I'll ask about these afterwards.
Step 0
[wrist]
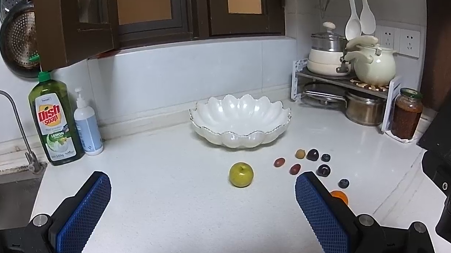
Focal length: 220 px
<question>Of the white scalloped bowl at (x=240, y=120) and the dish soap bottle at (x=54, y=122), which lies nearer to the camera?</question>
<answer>dish soap bottle</answer>
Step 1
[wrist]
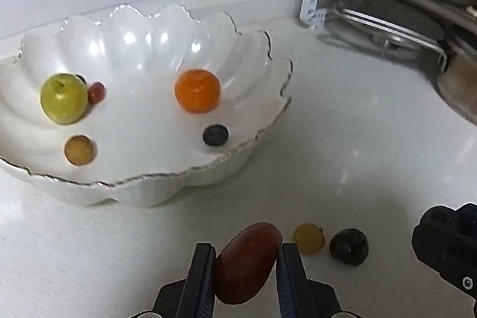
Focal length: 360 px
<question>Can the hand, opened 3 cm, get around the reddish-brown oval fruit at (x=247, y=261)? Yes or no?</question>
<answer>yes</answer>
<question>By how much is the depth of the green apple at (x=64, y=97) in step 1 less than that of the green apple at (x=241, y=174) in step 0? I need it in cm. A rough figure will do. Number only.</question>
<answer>11</answer>
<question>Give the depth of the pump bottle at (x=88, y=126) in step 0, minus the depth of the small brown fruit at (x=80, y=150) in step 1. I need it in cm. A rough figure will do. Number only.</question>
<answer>25</answer>
